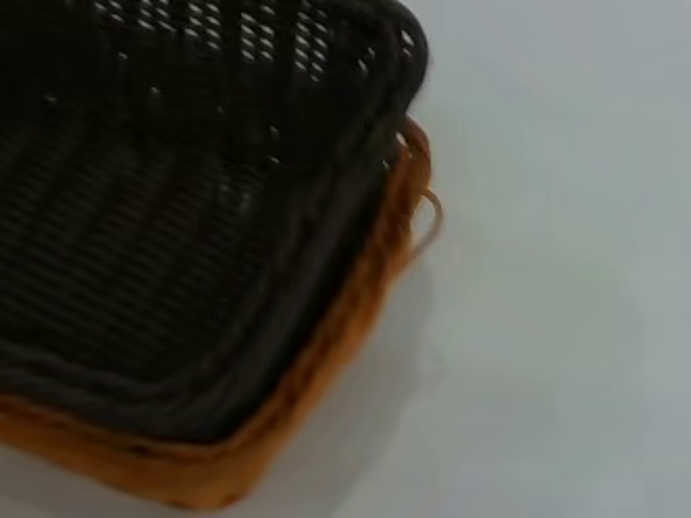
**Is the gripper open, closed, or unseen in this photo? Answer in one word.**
Unseen

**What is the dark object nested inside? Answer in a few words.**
An orange-brown woven basket

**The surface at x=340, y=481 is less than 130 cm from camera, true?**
yes

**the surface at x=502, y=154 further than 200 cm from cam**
no

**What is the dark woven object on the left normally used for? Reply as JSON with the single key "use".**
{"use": "holding or storing items"}

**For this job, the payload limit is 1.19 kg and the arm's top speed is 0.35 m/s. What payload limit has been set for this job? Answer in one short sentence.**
The payload limit is 1.19 kg.

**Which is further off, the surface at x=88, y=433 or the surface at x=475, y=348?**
The surface at x=475, y=348 is deeper.

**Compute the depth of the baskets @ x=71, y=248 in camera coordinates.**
That's 59.4 cm.

